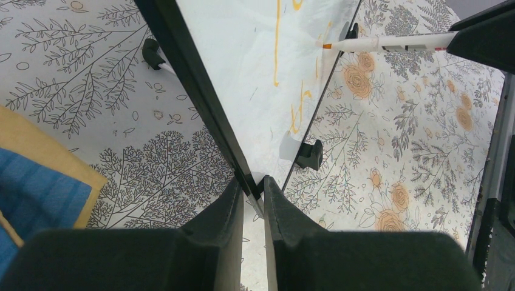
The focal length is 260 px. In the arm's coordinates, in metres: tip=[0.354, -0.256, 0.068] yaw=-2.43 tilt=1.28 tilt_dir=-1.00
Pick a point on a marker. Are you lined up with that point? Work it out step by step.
Marker: at (432, 42)
Going straight down, the gripper lands at: (254, 181)
Gap right in the picture ~ 0.084 m
Gap up in the picture ~ 0.078 m
Picture right, in the arm's axes = (cos(yaw), sin(yaw)) = (cos(-2.43), sin(-2.43)) = (-0.757, -0.653)
Picture up, in the arm's axes = (-sin(yaw), cos(yaw)) = (0.653, -0.757)
Move = gap right * picture right + gap up * picture up = 0.084 * (-0.757, -0.653) + 0.078 * (0.653, -0.757) = (-0.013, -0.114) m
Target = tip + move = (0.354, -0.256) + (-0.013, -0.114) = (0.341, -0.370) m
Distance to move = sqrt((-0.013)**2 + (-0.114)**2) = 0.115 m
Lined up (within 0.02 m)? 0.115 >= 0.02, so no
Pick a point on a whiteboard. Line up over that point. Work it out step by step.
Whiteboard: at (260, 39)
Going straight down, the gripper lands at: (254, 181)
Gap right in the picture ~ -0.032 m (as if seen from straight overhead; perspective puts the point's pixel right of the landing spot)
Gap up in the picture ~ 0.027 m
Picture right, in the arm's axes = (cos(yaw), sin(yaw)) = (cos(-2.43), sin(-2.43)) = (-0.757, -0.653)
Picture up, in the arm's axes = (-sin(yaw), cos(yaw)) = (0.653, -0.757)
Move = gap right * picture right + gap up * picture up = -0.032 * (-0.757, -0.653) + 0.027 * (0.653, -0.757) = (0.042, 0.000) m
Target = tip + move = (0.354, -0.256) + (0.042, 0.000) = (0.396, -0.256) m
Distance to move = sqrt(0.042**2 + 0.000**2) = 0.042 m
Lined up already (within 0.02 m)? 0.042 >= 0.02, so no
